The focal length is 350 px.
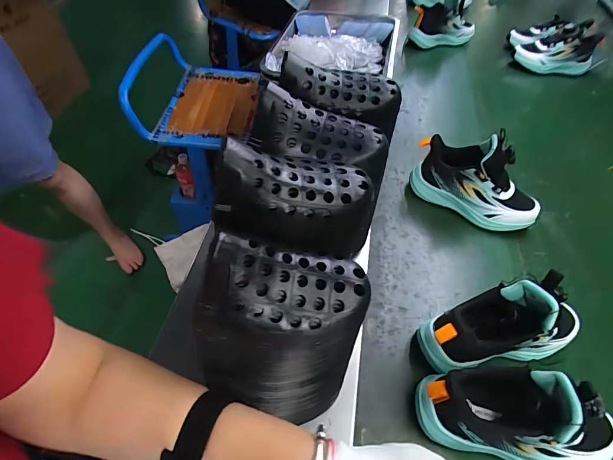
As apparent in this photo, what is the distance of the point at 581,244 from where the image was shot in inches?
22.63

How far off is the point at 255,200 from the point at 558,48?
0.984 metres

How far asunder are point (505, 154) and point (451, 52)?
0.550 meters

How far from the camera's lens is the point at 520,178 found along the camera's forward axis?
631 millimetres

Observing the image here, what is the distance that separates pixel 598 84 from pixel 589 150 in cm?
32.7

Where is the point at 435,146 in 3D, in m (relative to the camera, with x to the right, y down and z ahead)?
(0.212, -0.136, 0.577)

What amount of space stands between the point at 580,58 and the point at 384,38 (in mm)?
484

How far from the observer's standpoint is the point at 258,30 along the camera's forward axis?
3.537ft

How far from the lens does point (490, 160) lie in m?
0.513

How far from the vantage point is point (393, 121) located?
47.7cm

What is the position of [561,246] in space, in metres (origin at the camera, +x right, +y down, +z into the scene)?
(0.406, 0.027, 0.563)

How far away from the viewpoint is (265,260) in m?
0.254

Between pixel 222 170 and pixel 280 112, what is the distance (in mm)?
159

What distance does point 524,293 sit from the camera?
1.274ft

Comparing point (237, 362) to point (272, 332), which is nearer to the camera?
point (272, 332)

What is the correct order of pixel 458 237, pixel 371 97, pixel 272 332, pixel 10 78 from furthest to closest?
pixel 10 78, pixel 458 237, pixel 371 97, pixel 272 332

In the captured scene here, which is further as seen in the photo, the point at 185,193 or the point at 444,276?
the point at 185,193

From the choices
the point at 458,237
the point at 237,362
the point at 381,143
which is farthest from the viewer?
the point at 458,237

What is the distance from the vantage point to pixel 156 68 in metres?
1.021

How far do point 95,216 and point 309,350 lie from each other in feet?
3.796

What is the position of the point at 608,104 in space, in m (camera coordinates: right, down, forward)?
(0.703, -0.291, 0.821)

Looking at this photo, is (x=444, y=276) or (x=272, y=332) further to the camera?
(x=444, y=276)

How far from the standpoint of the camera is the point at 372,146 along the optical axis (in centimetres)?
38.7
